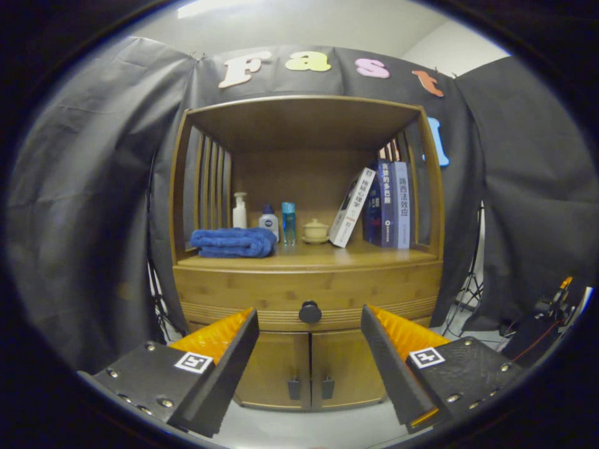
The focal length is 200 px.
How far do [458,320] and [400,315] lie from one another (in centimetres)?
129.6

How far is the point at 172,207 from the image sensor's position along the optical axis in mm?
356

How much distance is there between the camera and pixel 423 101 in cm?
73.6

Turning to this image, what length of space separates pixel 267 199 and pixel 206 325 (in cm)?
50.1

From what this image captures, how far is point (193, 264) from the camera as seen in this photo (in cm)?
35.4

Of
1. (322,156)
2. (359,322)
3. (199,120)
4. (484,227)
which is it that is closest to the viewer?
(359,322)

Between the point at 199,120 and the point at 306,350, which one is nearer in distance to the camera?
the point at 306,350

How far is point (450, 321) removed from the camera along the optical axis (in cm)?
87.6

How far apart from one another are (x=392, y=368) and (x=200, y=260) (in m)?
0.40

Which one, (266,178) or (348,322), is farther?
(266,178)

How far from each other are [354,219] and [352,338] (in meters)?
0.34

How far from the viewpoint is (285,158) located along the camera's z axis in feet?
2.30

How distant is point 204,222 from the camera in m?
0.50

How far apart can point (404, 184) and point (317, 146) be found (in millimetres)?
335

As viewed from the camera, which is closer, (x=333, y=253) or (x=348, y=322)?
(x=348, y=322)

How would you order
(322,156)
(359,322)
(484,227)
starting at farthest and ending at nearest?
1. (484,227)
2. (322,156)
3. (359,322)

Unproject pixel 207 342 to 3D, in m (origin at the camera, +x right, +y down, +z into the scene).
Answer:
(-0.052, 0.073, 0.086)

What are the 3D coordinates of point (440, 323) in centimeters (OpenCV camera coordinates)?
(87.4, 69.9, 89.6)

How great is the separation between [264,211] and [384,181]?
0.38 metres

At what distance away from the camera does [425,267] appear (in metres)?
0.33

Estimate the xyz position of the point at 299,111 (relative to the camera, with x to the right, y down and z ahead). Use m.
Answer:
(-0.004, -0.298, 0.401)

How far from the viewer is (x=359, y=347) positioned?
338 millimetres

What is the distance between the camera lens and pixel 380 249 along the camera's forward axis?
48.4 centimetres
